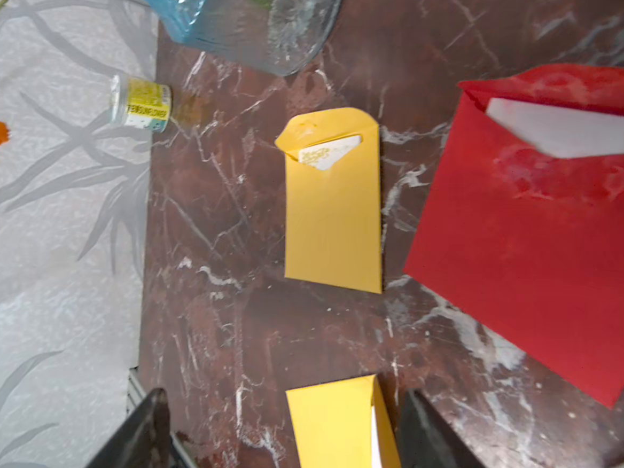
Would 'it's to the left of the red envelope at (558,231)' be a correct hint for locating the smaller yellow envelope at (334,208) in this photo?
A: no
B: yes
B
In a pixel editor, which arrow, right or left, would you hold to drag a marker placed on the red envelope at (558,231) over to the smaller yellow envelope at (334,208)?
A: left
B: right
A
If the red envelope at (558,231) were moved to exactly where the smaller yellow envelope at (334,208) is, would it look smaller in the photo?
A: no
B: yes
B
